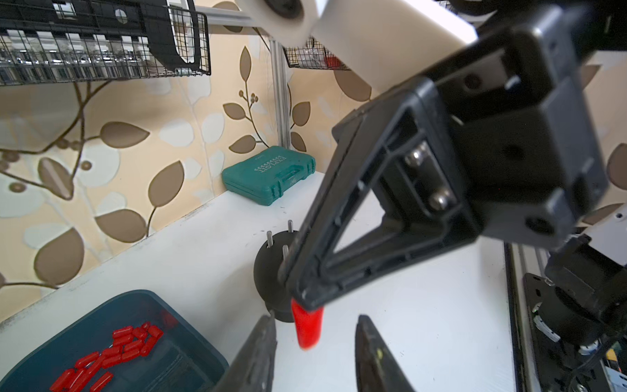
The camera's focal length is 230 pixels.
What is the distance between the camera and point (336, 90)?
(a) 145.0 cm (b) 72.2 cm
(b)
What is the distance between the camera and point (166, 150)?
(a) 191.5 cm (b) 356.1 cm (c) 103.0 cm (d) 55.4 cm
(d)
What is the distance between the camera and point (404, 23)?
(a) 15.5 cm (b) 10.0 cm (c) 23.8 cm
(b)
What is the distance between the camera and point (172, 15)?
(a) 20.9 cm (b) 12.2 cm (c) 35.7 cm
(c)
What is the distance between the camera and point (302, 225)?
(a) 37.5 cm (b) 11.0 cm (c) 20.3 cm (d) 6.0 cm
(b)
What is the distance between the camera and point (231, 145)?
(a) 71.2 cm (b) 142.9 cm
(a)
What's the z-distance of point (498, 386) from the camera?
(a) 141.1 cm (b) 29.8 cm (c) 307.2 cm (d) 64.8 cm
(b)
